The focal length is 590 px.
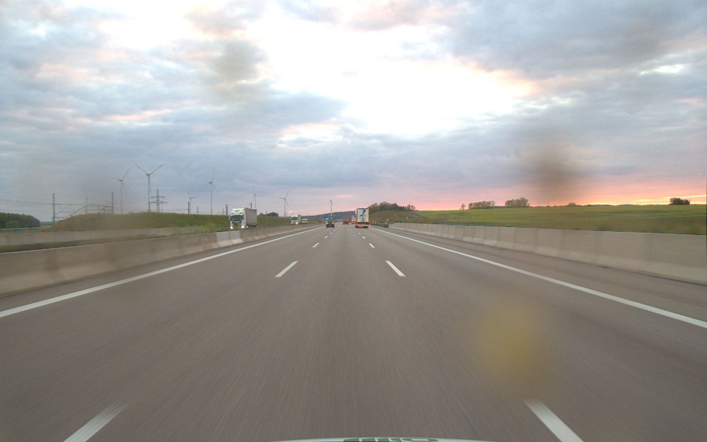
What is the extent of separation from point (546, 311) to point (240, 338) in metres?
5.31

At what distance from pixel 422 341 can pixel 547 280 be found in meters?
9.16

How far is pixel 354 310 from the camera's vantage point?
10.3 m

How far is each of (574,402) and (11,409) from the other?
4773mm

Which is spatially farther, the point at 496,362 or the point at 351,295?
the point at 351,295

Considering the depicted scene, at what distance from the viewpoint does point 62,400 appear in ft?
16.9

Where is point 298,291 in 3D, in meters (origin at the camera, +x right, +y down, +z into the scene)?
(-1.38, 1.58, 13.36)

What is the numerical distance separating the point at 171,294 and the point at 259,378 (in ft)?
24.6

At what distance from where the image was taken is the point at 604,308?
10713mm

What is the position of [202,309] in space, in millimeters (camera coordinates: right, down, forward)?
(-2739, 1543, 10396)

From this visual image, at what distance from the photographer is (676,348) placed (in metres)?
7.39

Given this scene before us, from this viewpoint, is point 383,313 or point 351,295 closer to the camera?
point 383,313

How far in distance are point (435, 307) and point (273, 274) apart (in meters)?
7.65

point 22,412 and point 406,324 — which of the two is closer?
point 22,412

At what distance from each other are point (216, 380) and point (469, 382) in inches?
96.1

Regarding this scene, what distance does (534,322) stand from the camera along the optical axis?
361 inches

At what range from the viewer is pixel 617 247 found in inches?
790

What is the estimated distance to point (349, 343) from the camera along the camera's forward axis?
7647mm

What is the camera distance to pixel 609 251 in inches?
811

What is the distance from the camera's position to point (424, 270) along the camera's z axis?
18698mm

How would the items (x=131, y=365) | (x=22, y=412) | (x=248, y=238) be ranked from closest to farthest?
(x=22, y=412), (x=131, y=365), (x=248, y=238)

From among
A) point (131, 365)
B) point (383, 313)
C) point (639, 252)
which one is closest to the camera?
point (131, 365)

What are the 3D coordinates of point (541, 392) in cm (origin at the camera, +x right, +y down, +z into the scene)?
(169, 154, 551)
